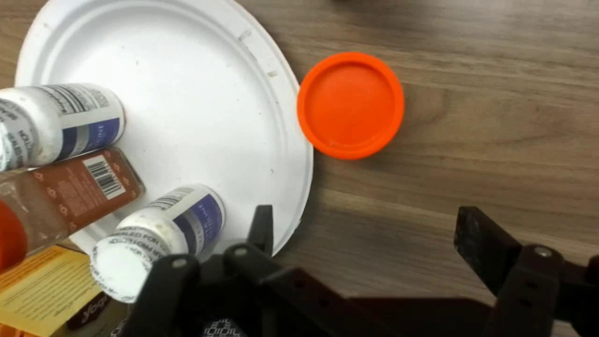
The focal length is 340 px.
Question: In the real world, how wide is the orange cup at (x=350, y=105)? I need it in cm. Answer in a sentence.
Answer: The real-world width of the orange cup at (x=350, y=105) is close to 5.1 cm.

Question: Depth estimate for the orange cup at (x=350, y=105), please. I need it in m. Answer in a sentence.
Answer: The orange cup at (x=350, y=105) lies at roughly 0.169 m from the camera.

